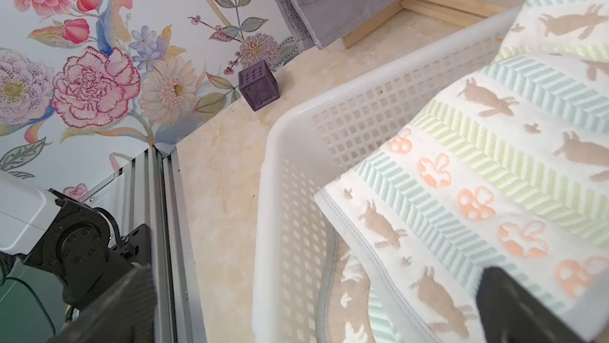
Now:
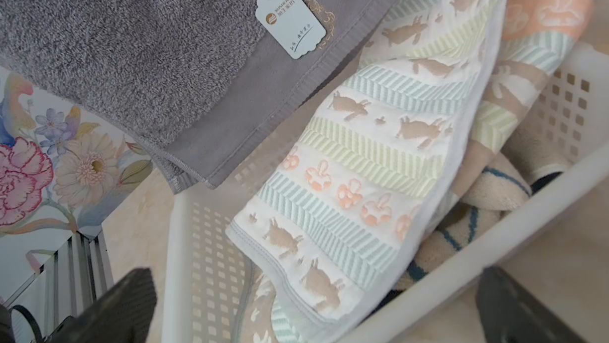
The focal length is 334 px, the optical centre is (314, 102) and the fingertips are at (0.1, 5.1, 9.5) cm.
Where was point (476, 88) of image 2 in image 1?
out of view
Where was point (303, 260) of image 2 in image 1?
[411, 262]
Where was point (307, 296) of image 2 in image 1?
[421, 309]
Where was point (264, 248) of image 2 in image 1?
[358, 230]
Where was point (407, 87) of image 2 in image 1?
[574, 94]
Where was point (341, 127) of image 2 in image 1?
[473, 122]
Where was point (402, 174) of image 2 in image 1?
[561, 203]
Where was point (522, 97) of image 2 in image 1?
out of view
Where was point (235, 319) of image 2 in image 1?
[319, 294]
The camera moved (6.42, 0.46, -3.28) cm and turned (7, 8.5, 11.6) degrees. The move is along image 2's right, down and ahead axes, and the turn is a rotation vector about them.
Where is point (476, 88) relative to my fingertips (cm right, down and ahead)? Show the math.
Match in image 1: out of view, so can't triangulate
Estimated depth ≈ 21.4 cm
Right of the camera = (x − centre x) × depth / focal length = (476 − 314) × 21.4 / 334 = 10.4 cm
Down from the camera = (y − centre y) × depth / focal length = (88 − 102) × 21.4 / 334 = -0.9 cm
From the fingertips = (right, down, depth) − fingertips = (10.4, -0.9, 21.4) − (0.1, 5.1, 9.5) = (10.3, -6.0, 11.9) cm
Between the fingers? no
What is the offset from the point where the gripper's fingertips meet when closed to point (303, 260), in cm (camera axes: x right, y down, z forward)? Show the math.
Match in image 1: (411, 262)
Lens distortion: small
Without the rotation = (411, 262) rotated by (-7, -8.5, -11.6) degrees = (399, 289)
Shift in x = 399 − 303 = 96 px
Pixels from centre = 399 − 314 = 85 px
Depth = (focal length × move right − pixels from centre × move ahead) / shift = (334 × 6.42 − 85 × (-3.28)) / 96 = (2144.28 − (-278.8)) / 96 = 2423.08 / 96 = 25.2 cm
Right of the camera ≈ -0.8 cm
Down from the camera ≈ 11.1 cm
From the fingertips = (right, down, depth) − fingertips = (-0.8, 11.1, 25.2) − (0.1, 5.1, 9.5) = (-0.9, 6.0, 15.7) cm
Between the fingers? no
